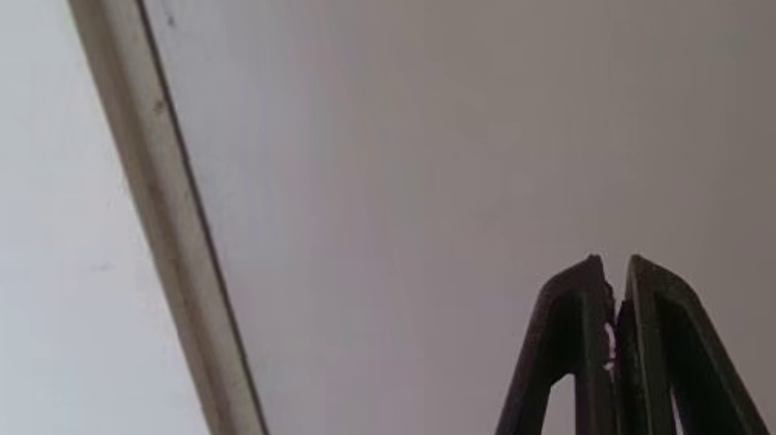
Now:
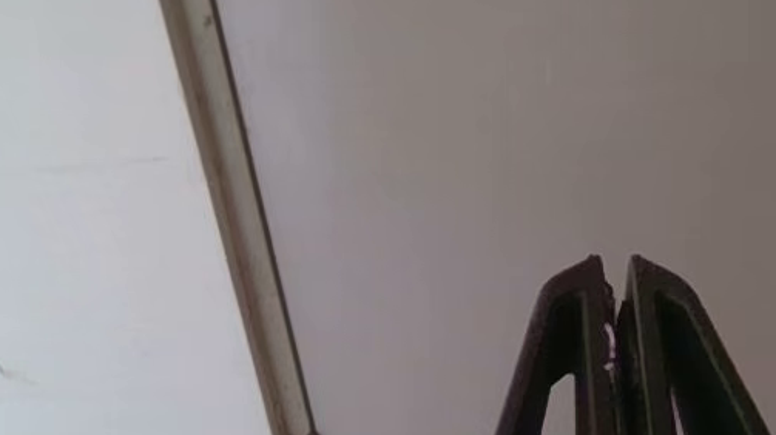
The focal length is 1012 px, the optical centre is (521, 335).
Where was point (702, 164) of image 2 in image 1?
[740, 247]
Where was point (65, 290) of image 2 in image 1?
[4, 405]
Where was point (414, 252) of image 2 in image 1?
[406, 351]
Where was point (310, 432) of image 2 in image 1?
out of view
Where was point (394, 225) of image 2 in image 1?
[382, 323]
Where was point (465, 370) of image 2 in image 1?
out of view
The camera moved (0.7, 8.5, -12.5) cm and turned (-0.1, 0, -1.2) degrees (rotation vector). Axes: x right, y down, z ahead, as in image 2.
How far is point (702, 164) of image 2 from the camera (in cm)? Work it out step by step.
Match in image 1: (740, 247)
Lens distortion: small
Without the rotation = (740, 247) rotated by (0.1, 0, 1.2) degrees = (742, 250)
Parallax in y = 250 - 164 = 86 px
Pixels from centre = 250 - 335 = -85 px
Depth = (focal length × move down - pixels from centre × move ahead) / parallax = (1012 × 8.5 - (-85) × (-12.5)) / 86 = (8602 - 1062.5) / 86 = 7539.5 / 86 = 87.7 cm
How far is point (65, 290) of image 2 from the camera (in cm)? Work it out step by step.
Match in image 1: (4, 405)
Lens distortion: small
Without the rotation = (4, 405) rotated by (0.1, 0, 1.2) degrees = (3, 392)
Parallax in y = 392 - 290 = 102 px
Pixels from centre = 392 - 335 = 57 px
Depth = (focal length × move down - pixels from centre × move ahead) / parallax = (1012 × 8.5 - 57 × (-12.5)) / 102 = (8602 - (-712.5)) / 102 = 9314.5 / 102 = 91.3 cm
